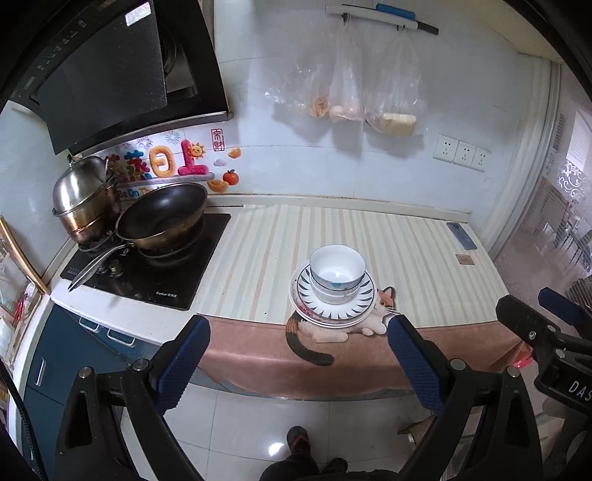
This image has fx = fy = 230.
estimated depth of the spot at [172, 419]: 84.6 cm.
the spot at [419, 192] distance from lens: 75.9 cm.
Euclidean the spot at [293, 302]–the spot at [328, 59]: 61.1 cm.
